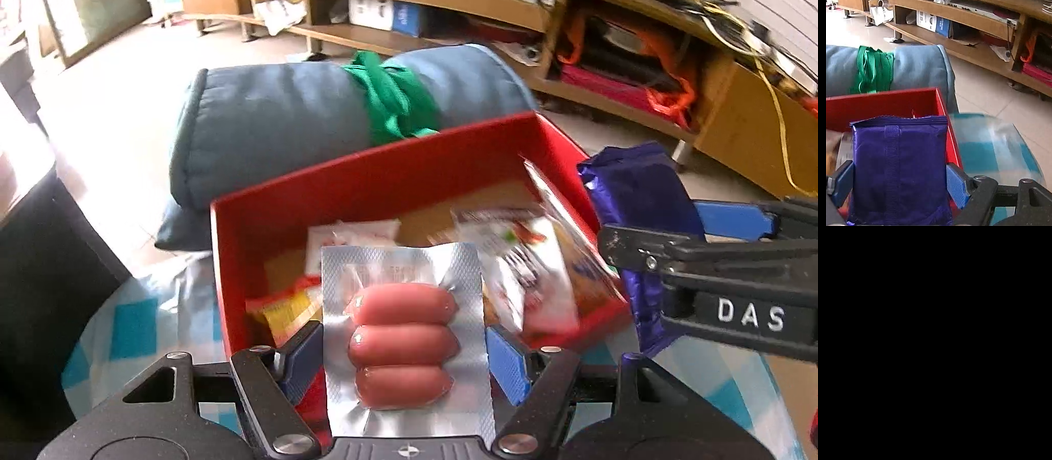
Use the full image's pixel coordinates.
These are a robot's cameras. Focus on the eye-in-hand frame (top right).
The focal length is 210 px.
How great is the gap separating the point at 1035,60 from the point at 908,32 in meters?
0.640

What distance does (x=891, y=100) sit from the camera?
0.315 meters

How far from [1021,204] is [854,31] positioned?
5.147ft

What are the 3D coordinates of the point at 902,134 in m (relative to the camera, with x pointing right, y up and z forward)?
(-0.024, -0.014, 0.141)

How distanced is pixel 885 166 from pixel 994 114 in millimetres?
723

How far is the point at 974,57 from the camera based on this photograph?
0.889 metres

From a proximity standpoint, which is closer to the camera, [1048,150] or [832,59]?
[832,59]

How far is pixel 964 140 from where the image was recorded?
337mm

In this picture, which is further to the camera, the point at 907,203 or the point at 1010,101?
the point at 1010,101

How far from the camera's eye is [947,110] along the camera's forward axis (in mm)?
376

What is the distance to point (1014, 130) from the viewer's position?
360 millimetres

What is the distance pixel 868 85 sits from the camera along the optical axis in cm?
34.9

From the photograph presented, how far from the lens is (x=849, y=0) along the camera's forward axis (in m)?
1.383

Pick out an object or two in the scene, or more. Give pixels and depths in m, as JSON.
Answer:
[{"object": "purple snack bag", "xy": [900, 166], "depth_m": 0.132}]

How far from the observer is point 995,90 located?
0.912 m

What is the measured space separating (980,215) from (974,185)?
3.2 cm

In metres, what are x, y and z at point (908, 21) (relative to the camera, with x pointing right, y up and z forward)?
(-0.156, 0.514, 1.122)

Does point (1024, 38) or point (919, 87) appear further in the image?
point (1024, 38)
